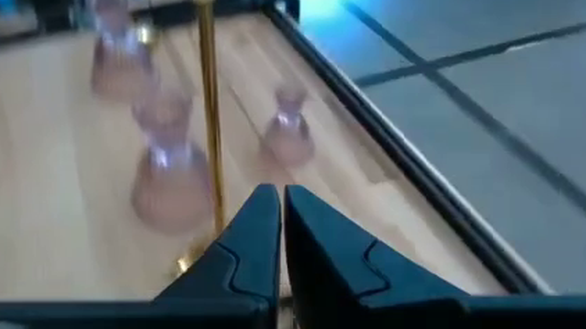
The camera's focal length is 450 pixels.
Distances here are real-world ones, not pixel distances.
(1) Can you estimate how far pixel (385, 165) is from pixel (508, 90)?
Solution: Approximately 189.9 cm.
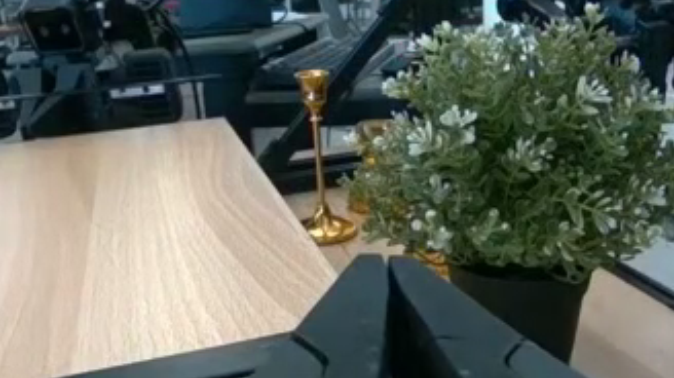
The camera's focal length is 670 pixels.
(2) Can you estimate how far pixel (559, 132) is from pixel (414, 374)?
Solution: Approximately 25.1 cm.
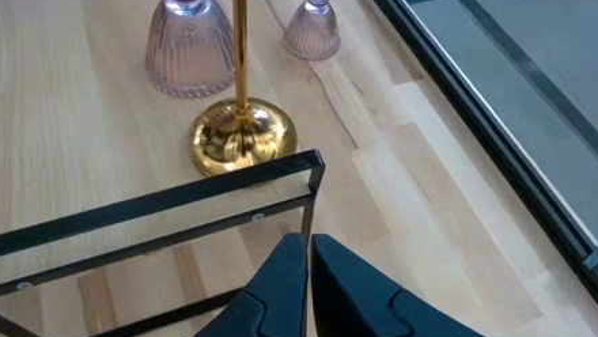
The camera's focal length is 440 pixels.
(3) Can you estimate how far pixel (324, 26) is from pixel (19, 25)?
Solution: Approximately 31.5 cm.
